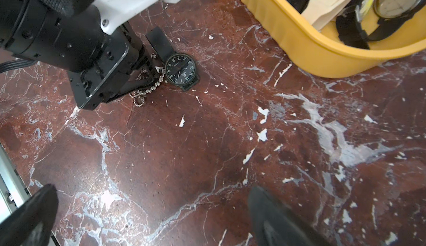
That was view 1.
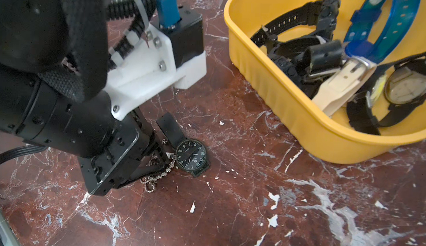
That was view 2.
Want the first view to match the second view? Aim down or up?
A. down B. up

B

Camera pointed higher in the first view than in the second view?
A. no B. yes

A

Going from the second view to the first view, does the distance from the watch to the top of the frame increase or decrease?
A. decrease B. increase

A

